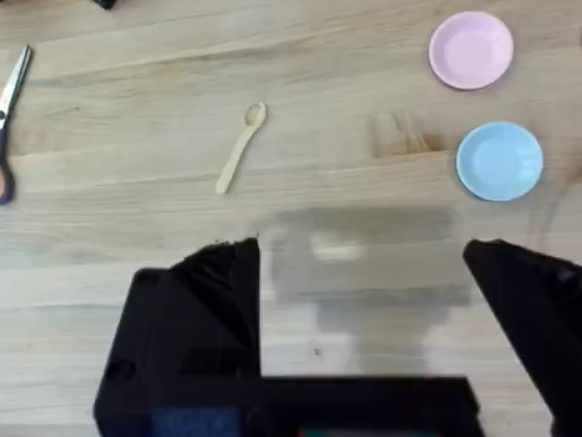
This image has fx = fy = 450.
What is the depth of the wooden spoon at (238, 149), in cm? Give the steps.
True size ≈ 11.2 cm
Opposite edges: (217, 193), (262, 102)
Size in pixels = √((262 - 217)² + (193 - 102)²) = 102 px
Depth = focal length · true size / size in pixels = 450 · 11.2 / 102 = 49.4 cm
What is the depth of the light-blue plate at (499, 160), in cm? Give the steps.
True size ≈ 7.9 cm
Opposite edges: (499, 121), (499, 201)
Size in pixels = 201 - 121 = 80 px
Depth = focal length · true size / size in pixels = 450 · 7.9 / 80 = 44.4 cm
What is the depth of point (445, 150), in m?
0.466
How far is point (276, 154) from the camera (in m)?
0.497
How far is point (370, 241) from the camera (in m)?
0.475
